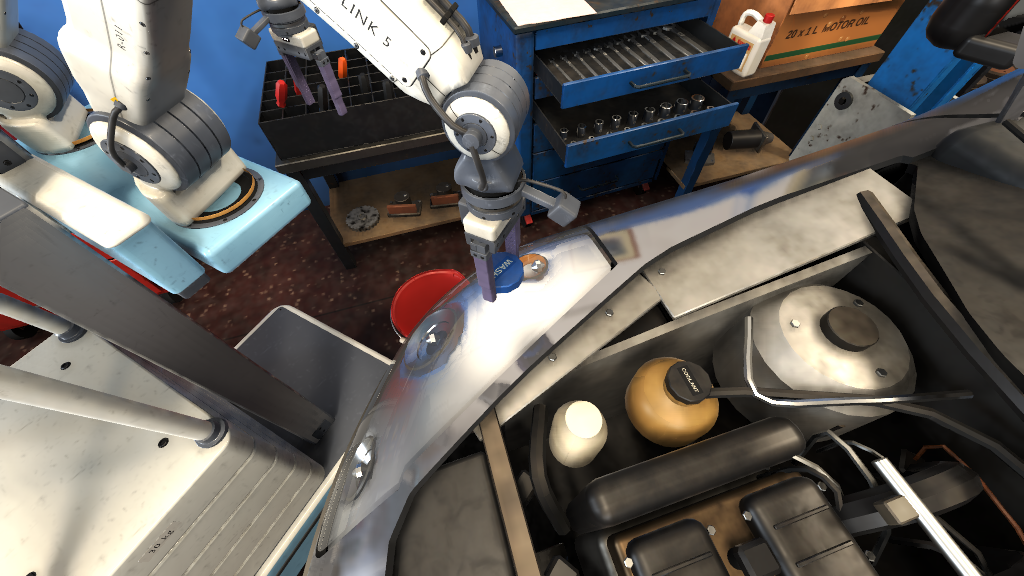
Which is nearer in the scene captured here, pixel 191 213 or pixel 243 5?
pixel 191 213

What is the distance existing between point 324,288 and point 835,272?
1.653 m

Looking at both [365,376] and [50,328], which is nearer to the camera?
[50,328]

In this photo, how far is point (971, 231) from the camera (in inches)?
22.09

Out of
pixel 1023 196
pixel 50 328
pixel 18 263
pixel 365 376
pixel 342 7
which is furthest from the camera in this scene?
pixel 365 376

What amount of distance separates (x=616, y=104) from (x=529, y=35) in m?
0.430

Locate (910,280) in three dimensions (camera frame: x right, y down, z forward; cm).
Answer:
(58.0, -1.1, 55.4)

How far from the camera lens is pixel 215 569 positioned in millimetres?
762

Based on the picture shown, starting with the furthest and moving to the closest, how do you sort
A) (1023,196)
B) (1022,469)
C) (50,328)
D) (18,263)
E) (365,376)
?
1. (365,376)
2. (50,328)
3. (1023,196)
4. (1022,469)
5. (18,263)

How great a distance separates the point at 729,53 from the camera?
113.2 centimetres

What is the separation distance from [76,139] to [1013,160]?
1.516 metres

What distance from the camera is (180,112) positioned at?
45.7 centimetres

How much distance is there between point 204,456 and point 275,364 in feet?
1.854

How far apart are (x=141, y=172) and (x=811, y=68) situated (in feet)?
6.121

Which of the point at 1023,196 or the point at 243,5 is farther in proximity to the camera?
the point at 243,5

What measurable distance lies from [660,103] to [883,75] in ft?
2.053

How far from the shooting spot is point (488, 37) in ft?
4.328

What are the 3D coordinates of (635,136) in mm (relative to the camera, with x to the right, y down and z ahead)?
(382, -469, 1179)

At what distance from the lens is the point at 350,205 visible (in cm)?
167.8

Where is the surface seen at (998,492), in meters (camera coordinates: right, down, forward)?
(0.694, 0.292, 0.543)

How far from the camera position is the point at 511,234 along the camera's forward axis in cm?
51.0

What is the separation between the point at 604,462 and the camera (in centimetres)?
98.2

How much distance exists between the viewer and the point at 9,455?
66.4cm
